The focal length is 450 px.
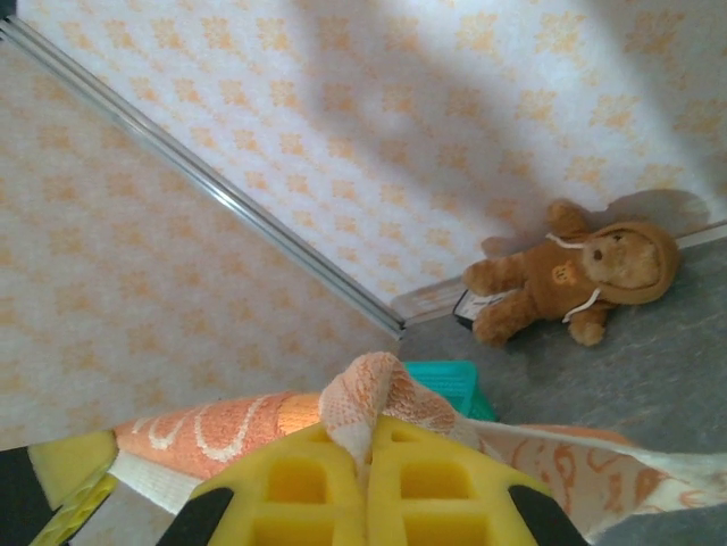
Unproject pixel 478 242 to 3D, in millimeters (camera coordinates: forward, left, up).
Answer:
(812, -202, 48)

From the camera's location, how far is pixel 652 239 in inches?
22.41

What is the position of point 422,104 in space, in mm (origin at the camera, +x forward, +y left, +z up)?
(635, -77, 237)

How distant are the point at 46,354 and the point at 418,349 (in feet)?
2.17

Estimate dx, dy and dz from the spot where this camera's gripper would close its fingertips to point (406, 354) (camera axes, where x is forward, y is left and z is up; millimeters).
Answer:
(881, -83, -151)

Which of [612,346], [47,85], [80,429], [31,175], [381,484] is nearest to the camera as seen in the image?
[381,484]

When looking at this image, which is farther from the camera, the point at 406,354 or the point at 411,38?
the point at 406,354

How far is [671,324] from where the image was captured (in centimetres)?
56.5

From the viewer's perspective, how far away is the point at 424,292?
0.98 meters

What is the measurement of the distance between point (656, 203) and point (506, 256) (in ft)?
0.74

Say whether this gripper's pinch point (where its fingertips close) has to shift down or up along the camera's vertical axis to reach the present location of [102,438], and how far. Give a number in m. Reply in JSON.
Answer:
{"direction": "down", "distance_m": 0.059}

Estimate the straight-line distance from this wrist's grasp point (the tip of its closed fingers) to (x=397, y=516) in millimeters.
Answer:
36

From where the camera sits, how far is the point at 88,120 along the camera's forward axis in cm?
79.5

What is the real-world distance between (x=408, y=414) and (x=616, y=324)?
63.4 cm

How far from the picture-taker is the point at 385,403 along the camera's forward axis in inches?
3.56

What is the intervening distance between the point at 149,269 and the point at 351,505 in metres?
0.83

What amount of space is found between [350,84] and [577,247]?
40.6 cm

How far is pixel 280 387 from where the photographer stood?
2.893 ft

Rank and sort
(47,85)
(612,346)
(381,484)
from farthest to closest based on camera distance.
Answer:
1. (47,85)
2. (612,346)
3. (381,484)

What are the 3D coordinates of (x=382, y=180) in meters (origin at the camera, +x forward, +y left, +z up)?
(0.774, -0.025, 0.155)

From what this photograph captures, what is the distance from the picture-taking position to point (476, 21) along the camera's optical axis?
525 mm

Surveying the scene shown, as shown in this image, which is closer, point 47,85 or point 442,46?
point 442,46

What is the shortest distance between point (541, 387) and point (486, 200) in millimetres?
303

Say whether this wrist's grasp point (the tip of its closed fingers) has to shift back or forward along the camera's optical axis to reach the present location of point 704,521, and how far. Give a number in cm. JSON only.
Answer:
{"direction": "forward", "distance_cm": 33.2}

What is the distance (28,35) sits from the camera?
762mm

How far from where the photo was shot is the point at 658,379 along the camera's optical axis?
0.54m

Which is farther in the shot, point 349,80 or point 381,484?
point 349,80
